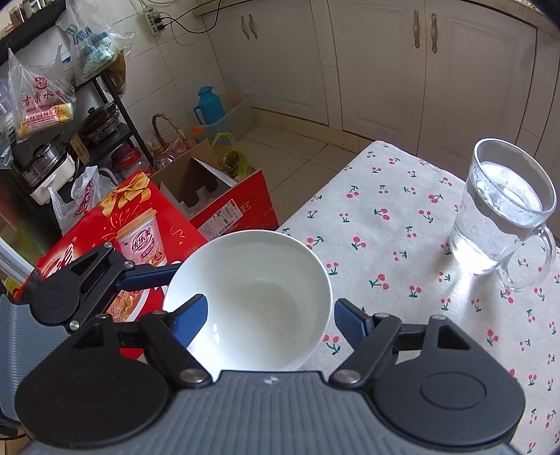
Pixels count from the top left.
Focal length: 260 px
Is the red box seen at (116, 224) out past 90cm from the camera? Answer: Nope.
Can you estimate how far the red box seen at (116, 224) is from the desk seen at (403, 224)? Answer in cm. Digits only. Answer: 39.2
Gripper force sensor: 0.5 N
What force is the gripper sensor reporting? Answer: 0.5 N
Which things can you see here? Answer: A white cylinder, a clear glass jug, black gripper jaws, red boxes, a rack with pots and bags, and pale cabinets.
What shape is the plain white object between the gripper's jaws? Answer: A cylinder
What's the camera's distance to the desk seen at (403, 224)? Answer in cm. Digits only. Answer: 22.5
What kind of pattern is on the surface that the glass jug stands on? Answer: Small pink flowers
